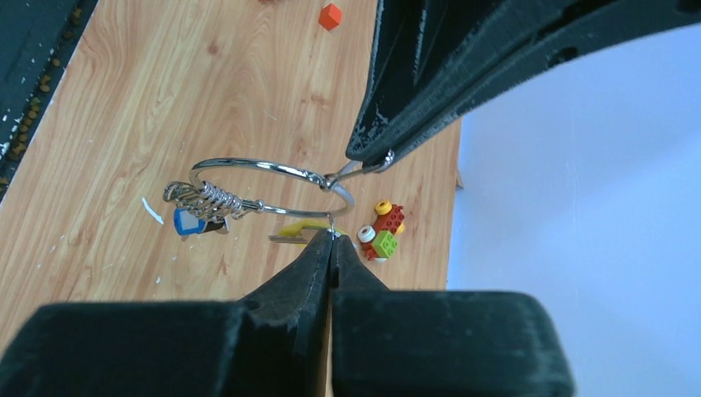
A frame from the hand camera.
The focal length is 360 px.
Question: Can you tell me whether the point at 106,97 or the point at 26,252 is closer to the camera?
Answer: the point at 26,252

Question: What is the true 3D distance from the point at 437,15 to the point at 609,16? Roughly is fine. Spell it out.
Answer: five centimetres

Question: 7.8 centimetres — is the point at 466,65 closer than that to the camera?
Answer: no

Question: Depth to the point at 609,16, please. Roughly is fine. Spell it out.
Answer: ten centimetres

